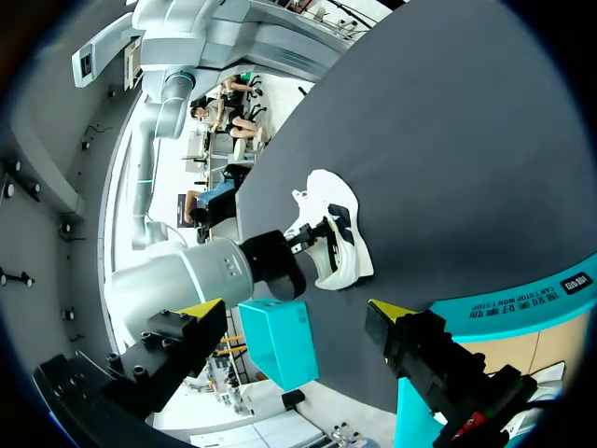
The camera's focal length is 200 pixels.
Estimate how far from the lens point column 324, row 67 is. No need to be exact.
26 in
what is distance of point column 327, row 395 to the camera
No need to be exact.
65 in
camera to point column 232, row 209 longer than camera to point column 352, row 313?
yes
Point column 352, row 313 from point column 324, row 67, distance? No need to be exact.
38 in
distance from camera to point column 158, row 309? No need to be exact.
6 in
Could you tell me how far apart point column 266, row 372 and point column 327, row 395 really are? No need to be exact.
69 in
